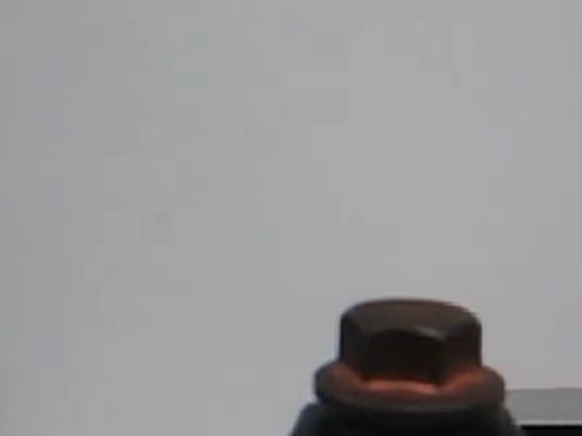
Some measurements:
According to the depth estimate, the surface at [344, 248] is 0.709 meters from the camera.
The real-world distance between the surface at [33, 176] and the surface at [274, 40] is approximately 0.225 meters.
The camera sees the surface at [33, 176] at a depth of 0.809 meters.
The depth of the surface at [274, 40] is 0.699 meters.
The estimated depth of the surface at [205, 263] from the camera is 0.758 meters.
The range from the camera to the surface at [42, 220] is 0.813 meters.
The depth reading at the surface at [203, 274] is 0.761 meters.
